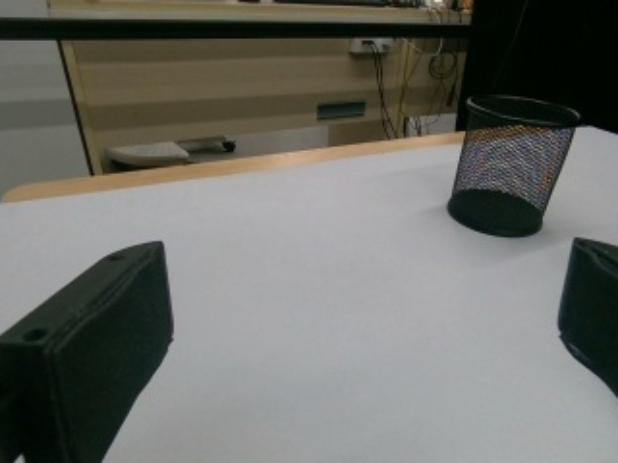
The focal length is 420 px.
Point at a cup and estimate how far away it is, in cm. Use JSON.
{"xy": [520, 128], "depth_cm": 30.7}
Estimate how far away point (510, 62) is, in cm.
138.3
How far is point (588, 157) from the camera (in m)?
0.54
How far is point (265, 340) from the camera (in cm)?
23.5
